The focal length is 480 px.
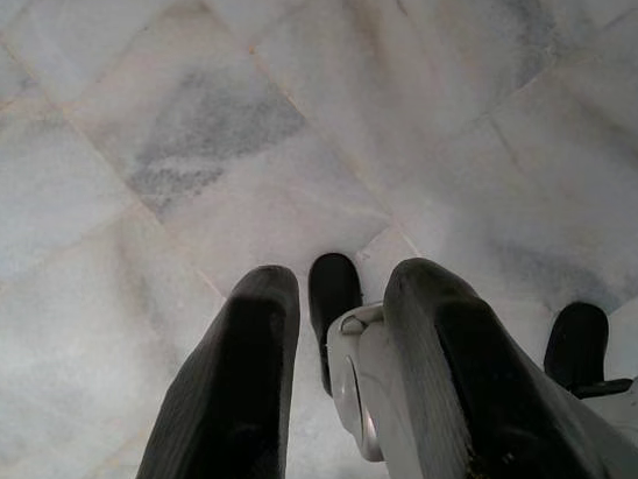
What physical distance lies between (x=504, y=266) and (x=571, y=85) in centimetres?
26.9

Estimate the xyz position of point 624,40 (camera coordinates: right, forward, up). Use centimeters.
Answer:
(42.6, 67.0, 27.8)

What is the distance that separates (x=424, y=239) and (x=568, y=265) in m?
0.205

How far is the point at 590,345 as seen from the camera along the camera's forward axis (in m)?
0.633

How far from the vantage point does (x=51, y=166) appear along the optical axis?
667mm

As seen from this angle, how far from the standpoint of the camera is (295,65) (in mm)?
668

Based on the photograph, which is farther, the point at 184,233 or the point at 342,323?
the point at 184,233

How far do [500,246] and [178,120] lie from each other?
48.5cm

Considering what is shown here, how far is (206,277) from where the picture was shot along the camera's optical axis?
0.662m

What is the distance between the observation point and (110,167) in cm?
66.7

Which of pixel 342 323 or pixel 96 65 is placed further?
pixel 96 65

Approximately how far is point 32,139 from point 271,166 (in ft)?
1.143

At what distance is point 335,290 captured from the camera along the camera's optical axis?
0.632 m

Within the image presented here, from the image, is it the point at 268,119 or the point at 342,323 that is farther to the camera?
the point at 268,119

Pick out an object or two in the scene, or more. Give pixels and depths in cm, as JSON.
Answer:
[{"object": "marble floor", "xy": [167, 146], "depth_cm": 66.6}]

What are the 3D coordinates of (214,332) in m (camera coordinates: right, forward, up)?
(-0.017, 0.075, -0.015)

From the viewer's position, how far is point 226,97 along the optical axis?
2.188ft

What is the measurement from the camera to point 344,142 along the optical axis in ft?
2.182
